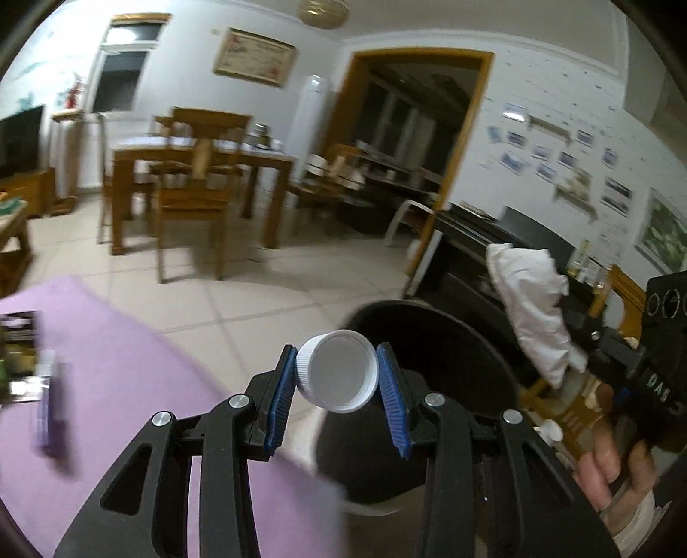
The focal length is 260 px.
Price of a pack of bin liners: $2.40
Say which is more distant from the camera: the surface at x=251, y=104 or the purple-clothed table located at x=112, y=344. the surface at x=251, y=104
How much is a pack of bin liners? A pack of bin liners costs $2.40.
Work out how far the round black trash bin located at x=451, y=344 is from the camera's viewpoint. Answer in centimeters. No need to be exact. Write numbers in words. forty-three centimetres
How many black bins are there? There is one black bin.
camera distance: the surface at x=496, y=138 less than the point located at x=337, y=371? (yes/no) no
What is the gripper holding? It is holding a round white object that looks like a bottle cap.
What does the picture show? A gripper holds a small white object near a black bin and a purple-covered surface, in a home with a wooden dining table and chairs.
